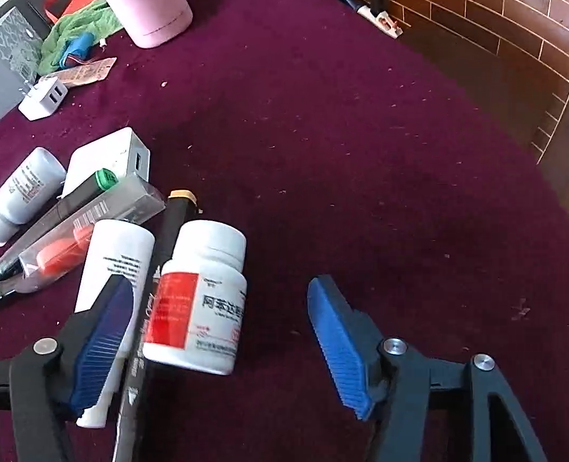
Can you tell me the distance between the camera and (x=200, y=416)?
118mm

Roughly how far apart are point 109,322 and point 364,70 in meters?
0.189

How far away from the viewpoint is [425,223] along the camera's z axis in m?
0.136

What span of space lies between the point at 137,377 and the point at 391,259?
114 mm

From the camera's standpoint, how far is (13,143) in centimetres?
25.2

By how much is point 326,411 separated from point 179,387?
0.062 m

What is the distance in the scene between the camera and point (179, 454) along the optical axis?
110 millimetres

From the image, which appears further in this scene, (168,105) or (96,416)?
(168,105)

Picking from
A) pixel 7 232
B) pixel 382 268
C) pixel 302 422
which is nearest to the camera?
pixel 302 422

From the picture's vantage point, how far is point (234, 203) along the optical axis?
0.529 feet

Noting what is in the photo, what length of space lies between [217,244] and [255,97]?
11.4cm

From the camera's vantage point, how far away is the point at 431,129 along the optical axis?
0.155 meters

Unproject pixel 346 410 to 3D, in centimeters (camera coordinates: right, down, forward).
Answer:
(2.6, 6.8, 11.0)

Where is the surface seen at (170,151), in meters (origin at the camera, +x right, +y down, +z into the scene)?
(-0.069, -0.049, 0.188)

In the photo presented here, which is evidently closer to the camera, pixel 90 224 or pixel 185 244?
pixel 185 244

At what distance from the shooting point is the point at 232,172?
171 mm

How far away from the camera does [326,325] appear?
0.329 ft

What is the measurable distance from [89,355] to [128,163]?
0.396 feet

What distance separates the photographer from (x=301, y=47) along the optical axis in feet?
0.668

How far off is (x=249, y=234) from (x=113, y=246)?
62 millimetres

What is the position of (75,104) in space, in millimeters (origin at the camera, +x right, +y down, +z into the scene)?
(-196, -120, 250)

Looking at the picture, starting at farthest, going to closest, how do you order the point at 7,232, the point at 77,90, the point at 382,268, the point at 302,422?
1. the point at 77,90
2. the point at 7,232
3. the point at 382,268
4. the point at 302,422
